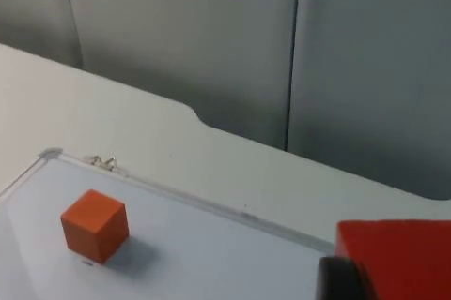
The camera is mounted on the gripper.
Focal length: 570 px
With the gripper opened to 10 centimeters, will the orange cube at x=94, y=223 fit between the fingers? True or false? true
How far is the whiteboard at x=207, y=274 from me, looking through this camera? approximately 62.1 centimeters
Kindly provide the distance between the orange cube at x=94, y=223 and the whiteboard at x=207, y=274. approximately 13.1 centimeters
